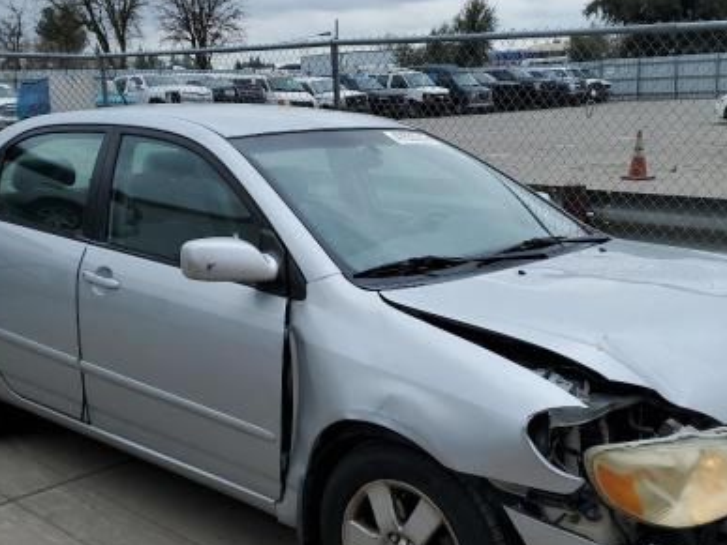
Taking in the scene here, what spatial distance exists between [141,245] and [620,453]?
2.01m

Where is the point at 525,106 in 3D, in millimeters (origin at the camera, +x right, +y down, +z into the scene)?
(1374, -1410, 8420)

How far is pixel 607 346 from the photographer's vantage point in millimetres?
2629

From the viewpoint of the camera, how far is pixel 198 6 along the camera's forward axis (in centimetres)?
6202

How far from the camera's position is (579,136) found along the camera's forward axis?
8.42 m

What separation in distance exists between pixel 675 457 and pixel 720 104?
8460 mm

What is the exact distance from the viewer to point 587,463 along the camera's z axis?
240 centimetres

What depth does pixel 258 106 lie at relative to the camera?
4.40 m

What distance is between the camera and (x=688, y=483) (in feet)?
7.80

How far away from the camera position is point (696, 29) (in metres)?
5.41

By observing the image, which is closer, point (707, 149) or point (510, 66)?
point (510, 66)

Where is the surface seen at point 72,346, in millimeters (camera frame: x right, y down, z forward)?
(-1144, 292, 3862)

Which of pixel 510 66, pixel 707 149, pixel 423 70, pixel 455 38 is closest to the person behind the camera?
pixel 455 38

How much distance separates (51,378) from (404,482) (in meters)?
1.92

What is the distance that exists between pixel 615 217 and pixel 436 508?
12.3 ft

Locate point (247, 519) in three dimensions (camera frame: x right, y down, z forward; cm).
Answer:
(-45, 96, 380)

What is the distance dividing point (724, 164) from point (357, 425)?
11.8 m

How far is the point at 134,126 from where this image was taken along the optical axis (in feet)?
12.7

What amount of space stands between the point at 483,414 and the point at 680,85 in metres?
7.66

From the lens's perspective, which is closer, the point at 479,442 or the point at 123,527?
the point at 479,442

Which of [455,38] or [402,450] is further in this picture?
[455,38]

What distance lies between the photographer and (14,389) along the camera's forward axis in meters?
4.29

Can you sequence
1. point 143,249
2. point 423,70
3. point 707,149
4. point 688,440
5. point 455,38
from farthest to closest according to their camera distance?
point 707,149
point 423,70
point 455,38
point 143,249
point 688,440
